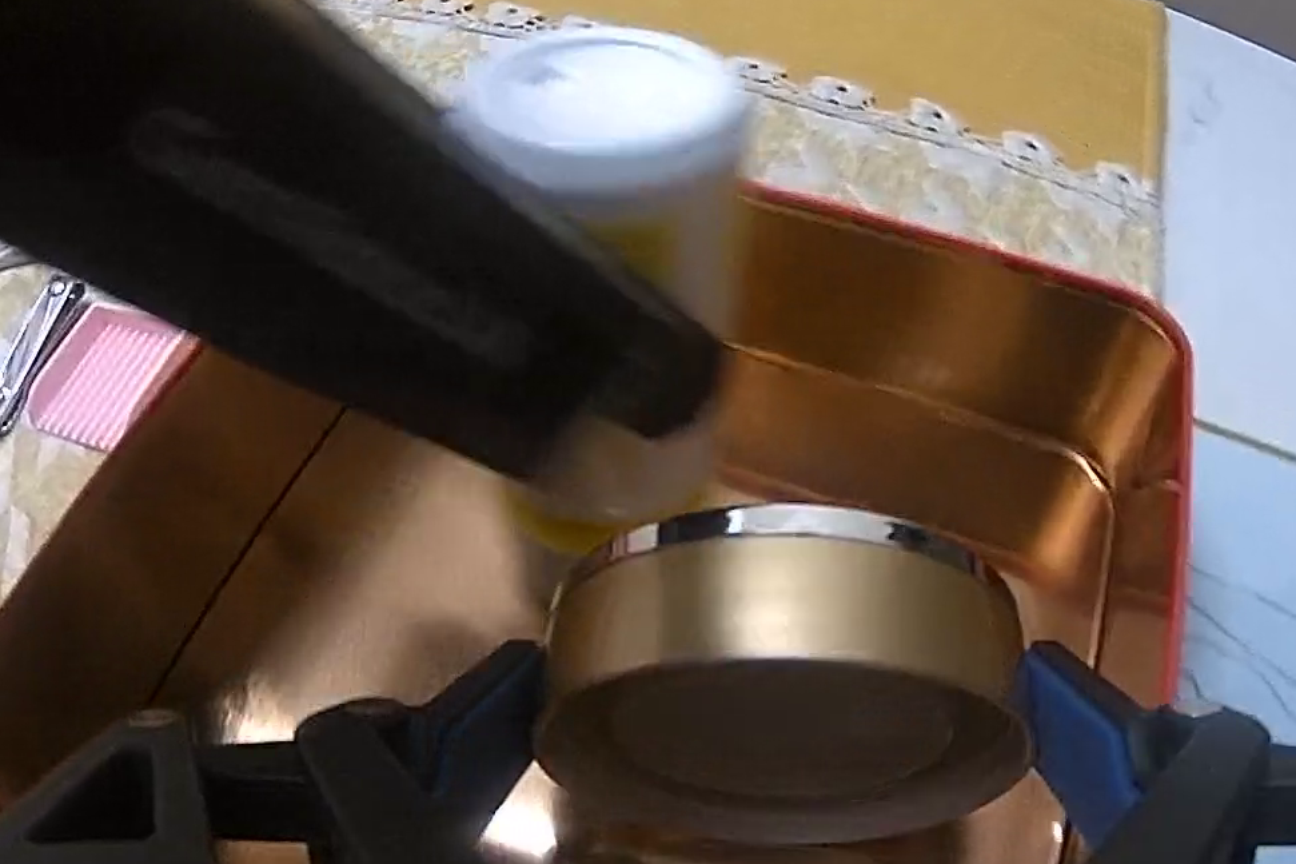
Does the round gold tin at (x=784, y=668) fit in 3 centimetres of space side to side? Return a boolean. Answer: False
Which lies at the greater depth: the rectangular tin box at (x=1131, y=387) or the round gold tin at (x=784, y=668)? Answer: The rectangular tin box
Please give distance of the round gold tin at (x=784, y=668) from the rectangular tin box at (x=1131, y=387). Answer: 125 millimetres
